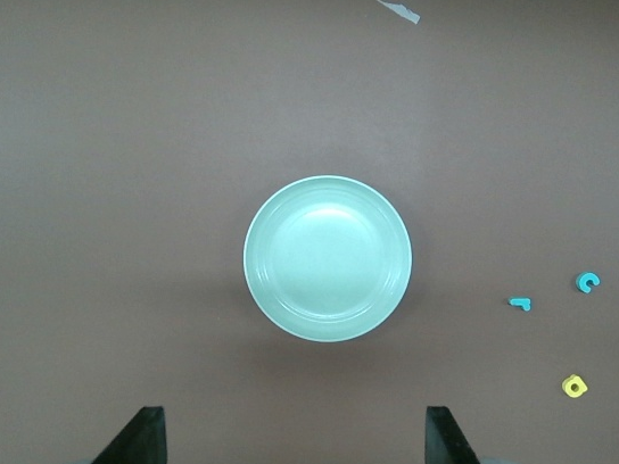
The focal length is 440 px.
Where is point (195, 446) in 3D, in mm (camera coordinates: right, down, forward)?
(-149, 280, 567)

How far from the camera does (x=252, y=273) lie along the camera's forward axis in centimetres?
52.5

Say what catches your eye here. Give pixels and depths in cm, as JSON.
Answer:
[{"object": "green plate", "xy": [328, 206], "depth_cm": 53.3}]

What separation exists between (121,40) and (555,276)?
601mm

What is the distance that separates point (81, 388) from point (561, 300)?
0.622 meters

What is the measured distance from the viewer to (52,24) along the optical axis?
1.769 ft

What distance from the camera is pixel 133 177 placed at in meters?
0.547

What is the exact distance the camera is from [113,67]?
0.540 m

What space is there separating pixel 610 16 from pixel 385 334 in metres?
0.462

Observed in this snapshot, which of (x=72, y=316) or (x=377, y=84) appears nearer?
(x=377, y=84)

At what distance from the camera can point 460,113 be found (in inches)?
20.71

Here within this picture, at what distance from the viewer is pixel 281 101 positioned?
0.534 m

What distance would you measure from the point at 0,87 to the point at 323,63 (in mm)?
390

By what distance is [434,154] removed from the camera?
53.1 centimetres

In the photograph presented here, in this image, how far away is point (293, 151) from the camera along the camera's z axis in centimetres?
53.8

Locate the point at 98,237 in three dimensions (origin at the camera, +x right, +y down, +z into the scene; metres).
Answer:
(-0.262, 0.007, 0.554)
